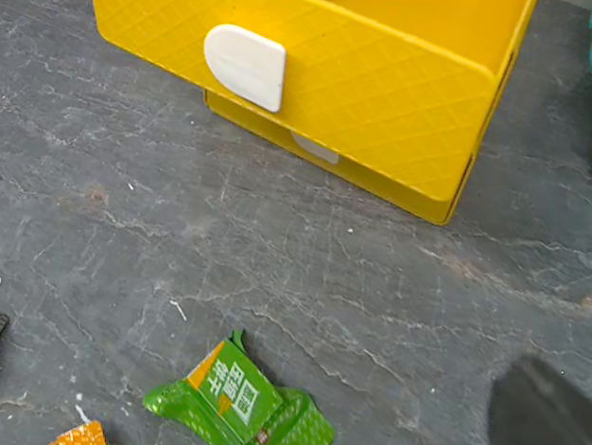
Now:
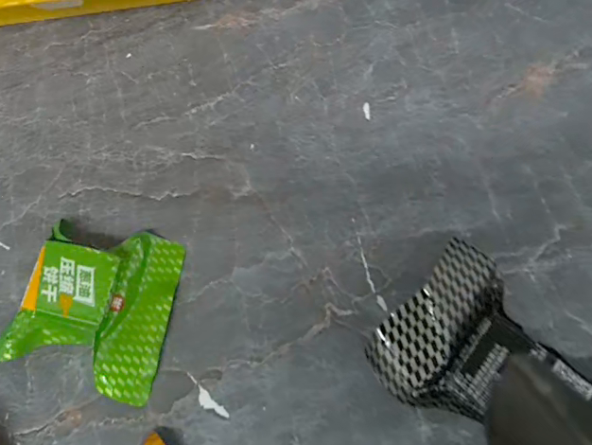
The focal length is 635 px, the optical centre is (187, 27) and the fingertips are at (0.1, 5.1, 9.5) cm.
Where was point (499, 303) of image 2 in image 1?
out of view
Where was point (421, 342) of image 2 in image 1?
out of view
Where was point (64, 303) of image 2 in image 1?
[222, 403]
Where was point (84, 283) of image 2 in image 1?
[245, 399]
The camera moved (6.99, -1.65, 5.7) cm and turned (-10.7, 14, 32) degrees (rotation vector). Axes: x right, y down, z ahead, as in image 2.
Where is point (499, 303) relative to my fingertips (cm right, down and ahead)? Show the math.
Match in image 1: out of view, so can't triangulate
Estimated depth ≈ 26.0 cm
Right of the camera ≈ 12.9 cm
Down from the camera ≈ 10.5 cm
From the fingertips = (right, down, depth) − fingertips = (12.9, 10.5, 26.0) − (0.1, 5.1, 9.5) = (12.8, 5.4, 16.5) cm
If I closed now, would that point be between the fingertips? no
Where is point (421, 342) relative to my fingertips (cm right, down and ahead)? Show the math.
Match in image 1: out of view, so can't triangulate
Estimated depth ≈ 25.6 cm
Right of the camera ≈ 9.5 cm
Down from the camera ≈ 11.8 cm
From the fingertips = (right, down, depth) − fingertips = (9.5, 11.8, 25.6) − (0.1, 5.1, 9.5) = (9.4, 6.7, 16.1) cm
If I closed now, would that point be between the fingertips? no
